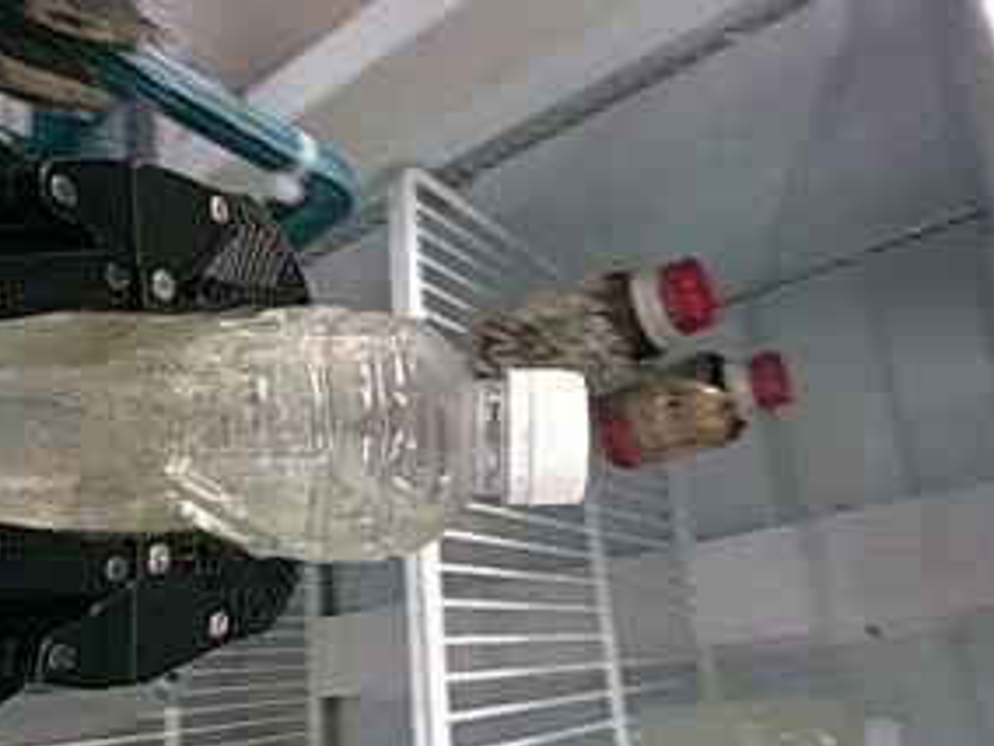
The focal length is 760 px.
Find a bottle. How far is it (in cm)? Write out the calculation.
Pixel: (299, 429)
Endpoints: (253, 316), (253, 551)
Size in pixels = 551 - 316 = 235 px
True size ≈ 4.6 cm
Depth = focal length · true size / size in pixels = 760 · 4.6 / 235 = 14.9 cm
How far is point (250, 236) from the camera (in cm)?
15.9
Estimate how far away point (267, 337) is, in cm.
14.5
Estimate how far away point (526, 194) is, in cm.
47.3
